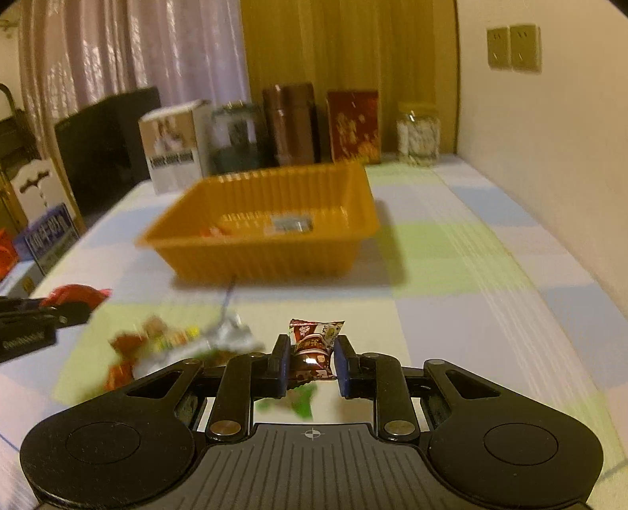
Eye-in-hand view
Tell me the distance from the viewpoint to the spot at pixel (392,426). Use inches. 2.2 in
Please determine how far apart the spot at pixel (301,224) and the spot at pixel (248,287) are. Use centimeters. 9.6 cm
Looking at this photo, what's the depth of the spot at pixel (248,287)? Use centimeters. 32.0 cm
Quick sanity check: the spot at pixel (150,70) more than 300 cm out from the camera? no
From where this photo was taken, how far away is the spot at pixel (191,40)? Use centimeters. 114.9 cm
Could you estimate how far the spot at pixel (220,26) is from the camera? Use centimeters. 110.5 cm
